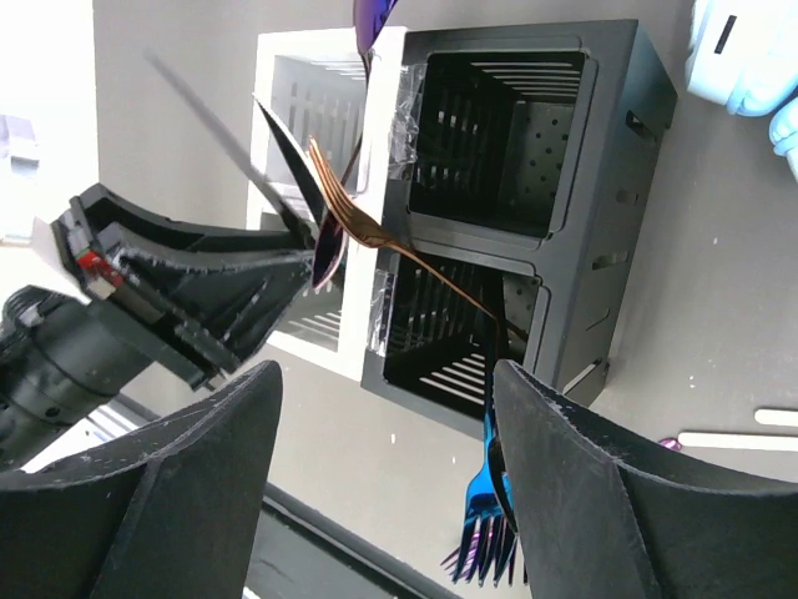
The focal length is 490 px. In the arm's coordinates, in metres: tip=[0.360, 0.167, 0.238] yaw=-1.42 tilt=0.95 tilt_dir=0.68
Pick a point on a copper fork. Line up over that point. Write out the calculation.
Copper fork: at (364, 230)
Going straight down, the gripper lands at: (578, 309)
Gap right in the image ≈ -0.064 m
Gap up in the image ≈ 0.047 m
Image right, in the arm's axes = (cos(yaw), sin(yaw)) = (cos(-1.42), sin(-1.42)) = (0.150, -0.989)
Image up, in the arm's axes = (-sin(yaw), cos(yaw)) = (0.989, 0.150)
Move = gap right * image right + gap up * image up = -0.064 * (0.150, -0.989) + 0.047 * (0.989, 0.150) = (0.037, 0.070) m
Target = tip + move = (0.360, 0.167) + (0.037, 0.070) = (0.397, 0.237) m
Length of the move = sqrt(0.037^2 + 0.070^2) = 0.079 m
Lined up to begin with (within 0.02 m)? 0.079 >= 0.02, so no
